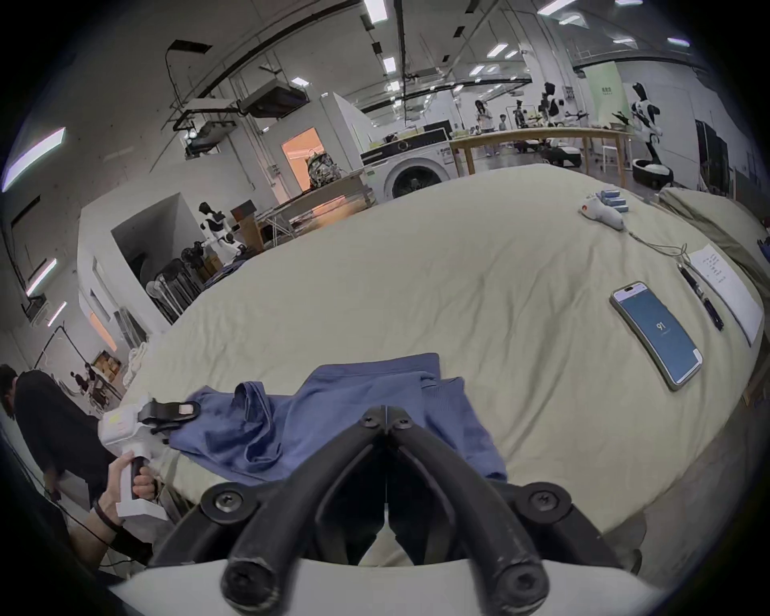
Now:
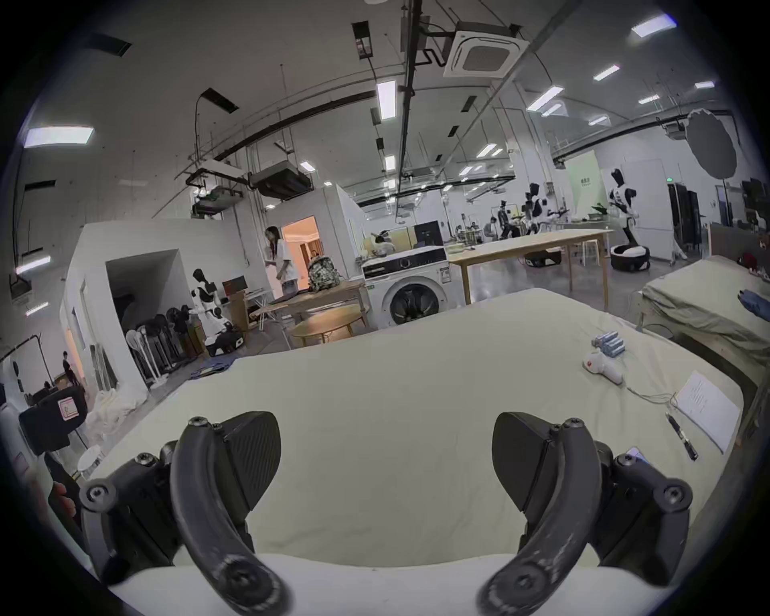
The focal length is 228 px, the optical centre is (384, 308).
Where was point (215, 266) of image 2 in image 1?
[220, 197]
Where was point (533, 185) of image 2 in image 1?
[548, 85]
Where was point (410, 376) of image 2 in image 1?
[398, 227]
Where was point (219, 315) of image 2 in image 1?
[232, 240]
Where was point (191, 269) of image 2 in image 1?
[196, 205]
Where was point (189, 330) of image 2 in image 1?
[206, 263]
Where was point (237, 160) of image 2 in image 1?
[222, 92]
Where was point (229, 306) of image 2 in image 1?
[242, 232]
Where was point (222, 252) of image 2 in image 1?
[225, 182]
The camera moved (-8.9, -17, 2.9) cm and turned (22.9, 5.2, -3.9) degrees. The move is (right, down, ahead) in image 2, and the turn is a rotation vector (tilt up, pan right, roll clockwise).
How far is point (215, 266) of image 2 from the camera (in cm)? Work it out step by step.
In image 1: (220, 197)
Lens distortion: too large to triangulate
Depth: about 468.9 cm
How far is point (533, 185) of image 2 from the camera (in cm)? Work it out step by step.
In image 1: (548, 85)
Lens distortion: too large to triangulate
Depth: about 325.0 cm
